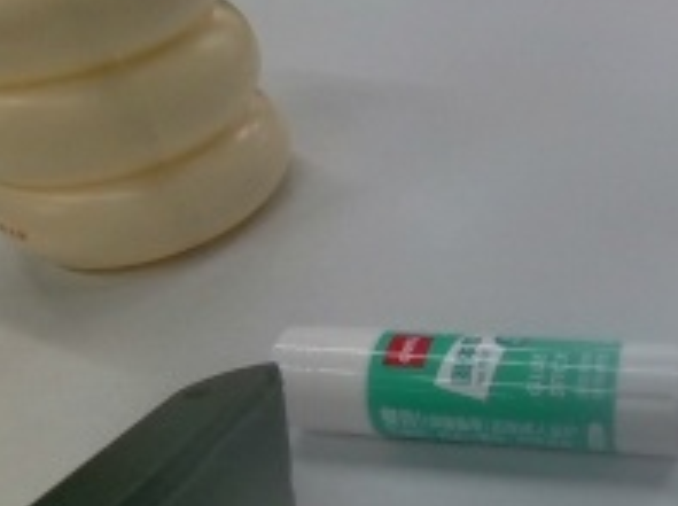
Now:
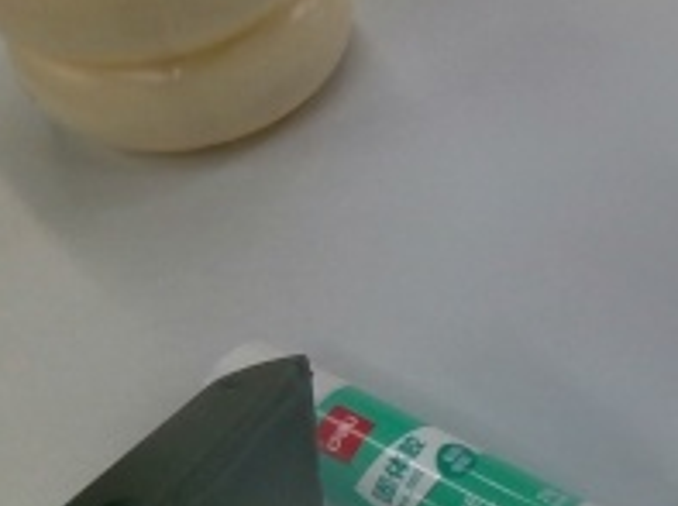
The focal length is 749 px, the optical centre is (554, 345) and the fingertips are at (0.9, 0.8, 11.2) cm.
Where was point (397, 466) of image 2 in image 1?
[466, 353]
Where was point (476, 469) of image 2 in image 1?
[531, 341]
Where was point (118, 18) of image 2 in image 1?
[118, 129]
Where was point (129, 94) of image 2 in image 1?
[119, 206]
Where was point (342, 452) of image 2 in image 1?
[414, 361]
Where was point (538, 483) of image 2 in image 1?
[581, 341]
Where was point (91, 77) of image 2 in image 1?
[84, 196]
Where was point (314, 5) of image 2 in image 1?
[256, 130]
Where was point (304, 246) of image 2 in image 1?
[300, 292]
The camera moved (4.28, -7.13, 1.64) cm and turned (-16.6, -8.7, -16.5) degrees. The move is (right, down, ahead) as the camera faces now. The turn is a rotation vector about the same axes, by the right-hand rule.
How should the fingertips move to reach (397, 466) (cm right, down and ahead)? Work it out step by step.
Match in image 1: (466, 353)
Lens distortion: small
Corrected for the turn = (466, 353) rotated by (16.6, 8.7, 16.5) degrees = (612, 124)
Disparity in y = 124 - 466 = -342 px
Pixels from centre = 124 - 345 = -221 px
Depth = (focal length × move down - pixels from centre × move ahead) / disparity = (749 × (-7.13) - (-221) × 1.64) / (-342) = (-5340.37 - (-362.44)) / (-342) = -4977.93 / (-342) = 14.6 cm
Right of the camera = (x - centre x) × depth / focal length = (397 - 554) × 14.6 / 749 = -3.1 cm
Down from the camera = (y - centre y) × depth / focal length = (466 - 345) × 14.6 / 749 = 2.4 cm
Offset = (right, down, depth) - fingertips = (-3.1, 2.4, 14.6) - (0.9, 0.8, 11.2) = (-4.0, 1.6, 3.4) cm
Would closing now pinch that exact spot? no
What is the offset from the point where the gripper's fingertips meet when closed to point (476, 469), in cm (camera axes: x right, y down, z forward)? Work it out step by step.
Match in image 1: (531, 341)
Lens distortion: small
Corrected for the turn = (531, 341) rotated by (16.6, 8.7, 16.5) degrees = (681, 129)
Disparity in y = 129 - 469 = -340 px
Pixels from centre = 129 - 345 = -216 px
Depth = (focal length × move down - pixels from centre × move ahead) / disparity = (749 × (-7.13) - (-216) × 1.64) / (-340) = (-5340.37 - (-354.24)) / (-340) = -4986.13 / (-340) = 14.7 cm
Right of the camera = (x - centre x) × depth / focal length = (476 - 554) × 14.7 / 749 = -1.5 cm
Down from the camera = (y - centre y) × depth / focal length = (469 - 345) × 14.7 / 749 = 2.4 cm
Offset = (right, down, depth) - fingertips = (-1.5, 2.4, 14.7) - (0.9, 0.8, 11.2) = (-2.4, 1.6, 3.5) cm
Would closing now pinch that exact spot? no
